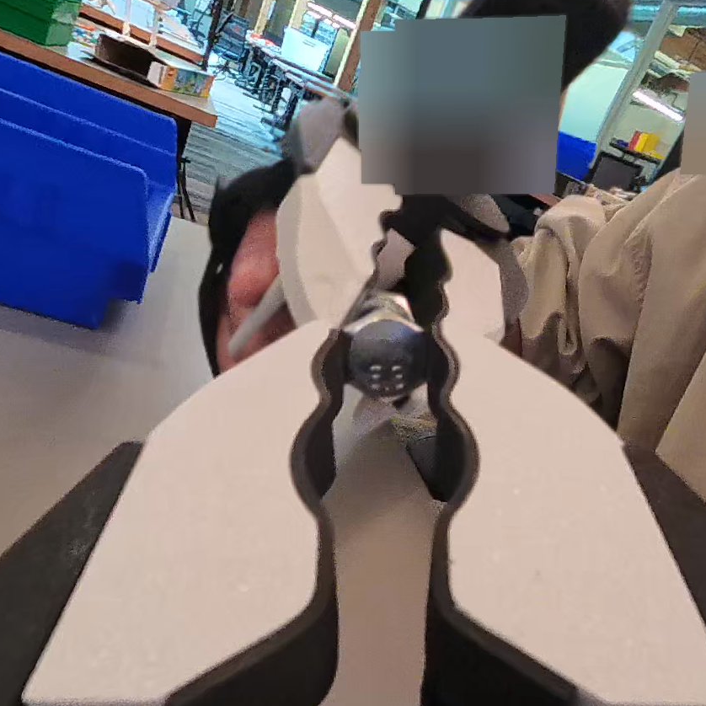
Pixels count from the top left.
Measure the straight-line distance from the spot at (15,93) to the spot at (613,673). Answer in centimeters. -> 58.2 centimeters
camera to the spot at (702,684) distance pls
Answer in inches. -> 2.4 inches
